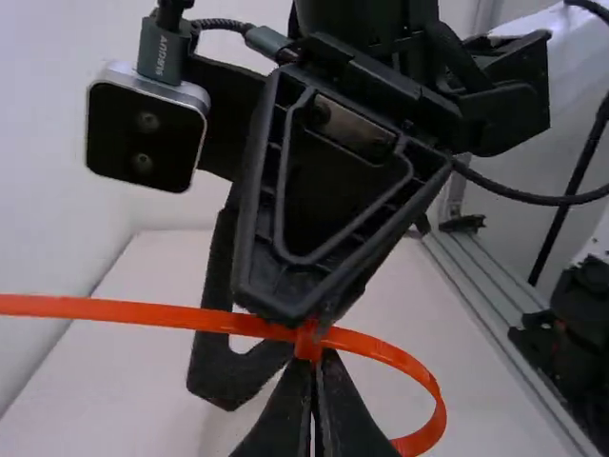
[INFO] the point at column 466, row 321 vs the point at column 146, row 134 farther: the point at column 466, row 321
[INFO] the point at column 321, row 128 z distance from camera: 12.1 centimetres
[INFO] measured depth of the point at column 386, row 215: 10.3 centimetres
